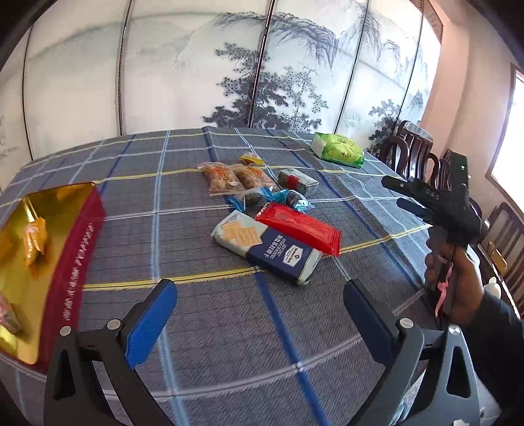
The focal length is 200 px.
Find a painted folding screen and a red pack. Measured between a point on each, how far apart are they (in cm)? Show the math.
Painted folding screen: pixel (196, 66), depth: about 50.6 cm
Red pack: pixel (298, 228), depth: about 24.1 cm
Difference in the image plane: about 59.9 cm
Depth difference = 50.6 - 24.1 = 26.5 cm
Total distance = sqrt(difference in the image plane^2 + depth difference^2) = sqrt(59.9^2 + 26.5^2) = 65.5 cm
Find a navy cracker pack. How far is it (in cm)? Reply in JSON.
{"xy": [267, 251], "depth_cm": 21.3}
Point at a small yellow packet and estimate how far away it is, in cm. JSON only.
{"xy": [251, 160], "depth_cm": 36.0}
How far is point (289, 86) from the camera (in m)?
0.673
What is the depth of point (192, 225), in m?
0.243
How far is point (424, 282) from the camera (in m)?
0.227
